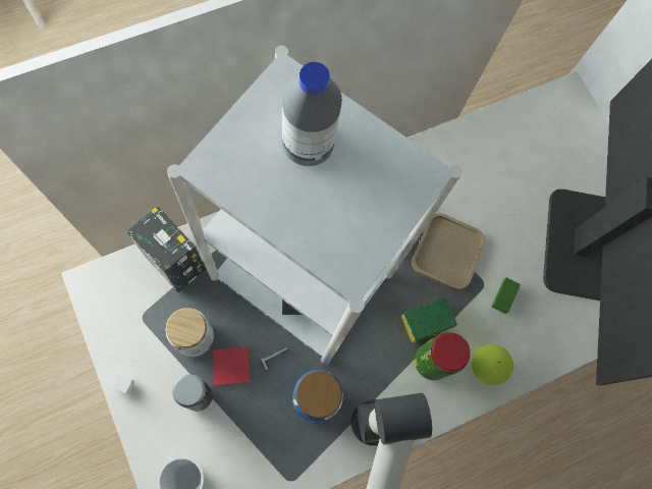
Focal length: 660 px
Input: How far off is the jar at pixel [442, 356] from whoever took this picture in metres?
Output: 1.10
Input: How far off is the sponge at pixel [429, 320] from point [588, 372] in metres?
Output: 1.12
Input: Find the distance between point [588, 372] and the camera. Report lengths in metres.
Output: 2.11
Input: Work out how far the bottle at pixel [310, 115] is from the camera's viewpoint. Report lengths in metres.
Output: 0.68
